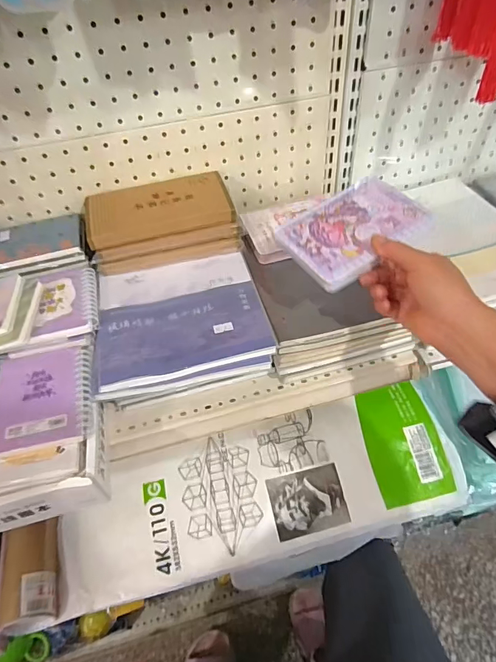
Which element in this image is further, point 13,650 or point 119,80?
point 13,650

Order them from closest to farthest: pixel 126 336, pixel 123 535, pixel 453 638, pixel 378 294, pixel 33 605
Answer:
pixel 378 294 → pixel 126 336 → pixel 33 605 → pixel 123 535 → pixel 453 638

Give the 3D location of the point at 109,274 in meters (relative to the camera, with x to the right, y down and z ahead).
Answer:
(-0.177, -0.072, 0.548)

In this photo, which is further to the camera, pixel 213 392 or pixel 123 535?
pixel 123 535

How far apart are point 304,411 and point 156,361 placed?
12.31 inches

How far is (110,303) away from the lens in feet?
1.662

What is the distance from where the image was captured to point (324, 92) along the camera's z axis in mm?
567

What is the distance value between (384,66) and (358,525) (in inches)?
24.37

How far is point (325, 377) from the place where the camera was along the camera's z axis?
1.710 ft

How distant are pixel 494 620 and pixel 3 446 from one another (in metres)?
1.118

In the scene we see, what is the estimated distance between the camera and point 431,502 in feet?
2.023

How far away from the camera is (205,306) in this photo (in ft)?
1.643

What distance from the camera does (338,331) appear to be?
0.489 meters

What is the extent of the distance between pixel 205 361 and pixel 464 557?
0.998 meters

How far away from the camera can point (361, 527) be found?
1.970 ft

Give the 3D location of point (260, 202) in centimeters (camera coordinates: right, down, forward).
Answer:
(1.9, -19.5, 65.1)

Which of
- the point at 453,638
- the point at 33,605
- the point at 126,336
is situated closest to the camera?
the point at 126,336

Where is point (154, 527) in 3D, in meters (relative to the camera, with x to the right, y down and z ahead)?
(-0.130, 0.274, 0.600)

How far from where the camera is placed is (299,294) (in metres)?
0.532

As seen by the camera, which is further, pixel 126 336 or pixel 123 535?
pixel 123 535

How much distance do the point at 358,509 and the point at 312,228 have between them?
0.411 meters

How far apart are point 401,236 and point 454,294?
10.2cm

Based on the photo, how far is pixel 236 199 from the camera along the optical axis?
0.639 metres
